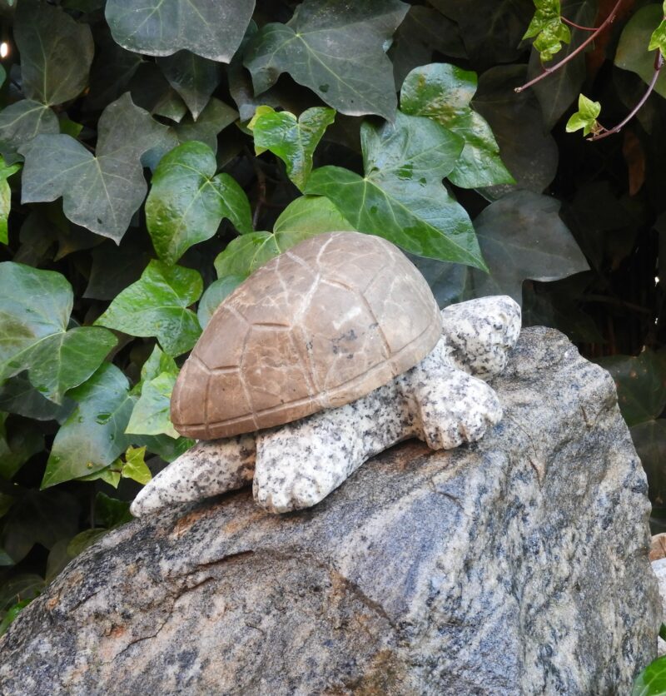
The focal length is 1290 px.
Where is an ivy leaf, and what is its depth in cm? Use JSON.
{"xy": [404, 190], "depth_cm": 79.3}
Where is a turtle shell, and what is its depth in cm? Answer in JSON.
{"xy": [305, 337], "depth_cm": 62.4}
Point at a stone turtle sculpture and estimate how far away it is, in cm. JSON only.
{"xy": [328, 375], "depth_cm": 62.1}
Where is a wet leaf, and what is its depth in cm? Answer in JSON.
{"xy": [191, 201], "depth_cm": 79.7}
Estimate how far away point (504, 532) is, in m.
0.64
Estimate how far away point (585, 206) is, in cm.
100.3
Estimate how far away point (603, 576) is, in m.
0.70
